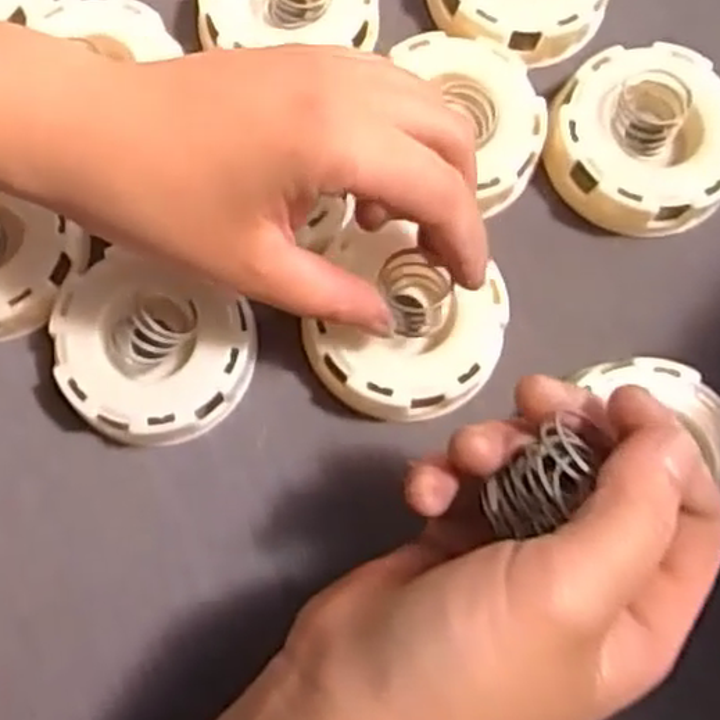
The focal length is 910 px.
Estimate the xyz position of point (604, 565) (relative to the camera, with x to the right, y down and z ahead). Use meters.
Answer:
(0.050, 0.042, 0.197)

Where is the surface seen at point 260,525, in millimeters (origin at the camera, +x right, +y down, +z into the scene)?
(-33, 53, 300)

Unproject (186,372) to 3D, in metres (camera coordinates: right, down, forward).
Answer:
(-0.056, 0.004, 0.289)

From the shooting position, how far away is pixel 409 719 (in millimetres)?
195

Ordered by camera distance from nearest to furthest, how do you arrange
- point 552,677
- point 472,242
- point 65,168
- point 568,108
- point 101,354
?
point 552,677 < point 65,168 < point 472,242 < point 101,354 < point 568,108

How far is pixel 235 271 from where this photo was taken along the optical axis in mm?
247

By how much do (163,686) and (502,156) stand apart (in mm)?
204

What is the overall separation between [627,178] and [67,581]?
0.227 m

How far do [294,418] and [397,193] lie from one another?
0.100 m

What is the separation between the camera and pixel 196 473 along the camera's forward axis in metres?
0.302

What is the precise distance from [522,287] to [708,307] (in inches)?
2.51

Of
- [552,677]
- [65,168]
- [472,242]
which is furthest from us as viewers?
[472,242]

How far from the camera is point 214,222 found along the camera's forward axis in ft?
0.775

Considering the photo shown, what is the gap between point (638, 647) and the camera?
21.5cm

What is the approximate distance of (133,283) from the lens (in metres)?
0.295

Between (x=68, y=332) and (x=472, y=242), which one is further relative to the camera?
(x=68, y=332)

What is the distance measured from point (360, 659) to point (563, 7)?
0.788 ft

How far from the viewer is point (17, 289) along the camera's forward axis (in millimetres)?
291

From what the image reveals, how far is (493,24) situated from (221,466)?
7.26 inches

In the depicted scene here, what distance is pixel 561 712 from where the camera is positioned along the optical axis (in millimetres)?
203

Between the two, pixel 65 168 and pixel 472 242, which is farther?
pixel 472 242

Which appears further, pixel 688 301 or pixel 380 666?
pixel 688 301

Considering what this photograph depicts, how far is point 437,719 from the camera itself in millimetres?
195
